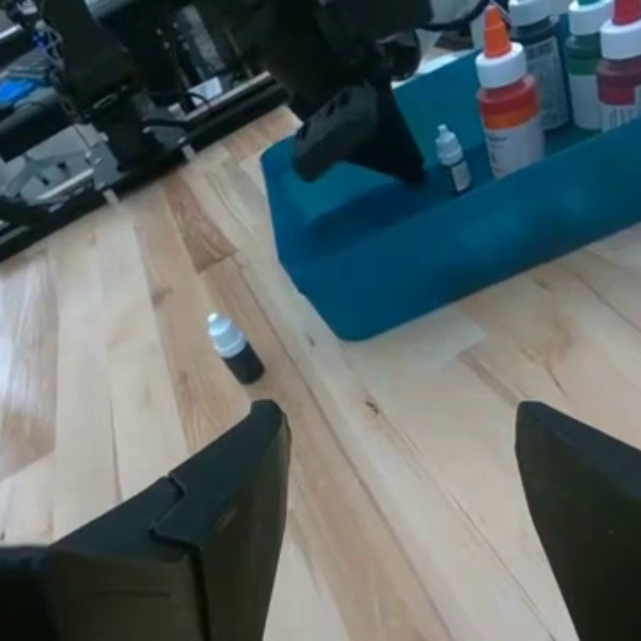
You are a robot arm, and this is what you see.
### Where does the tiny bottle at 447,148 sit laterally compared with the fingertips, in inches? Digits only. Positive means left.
-2.3

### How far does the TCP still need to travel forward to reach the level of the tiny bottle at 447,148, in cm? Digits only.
32.8

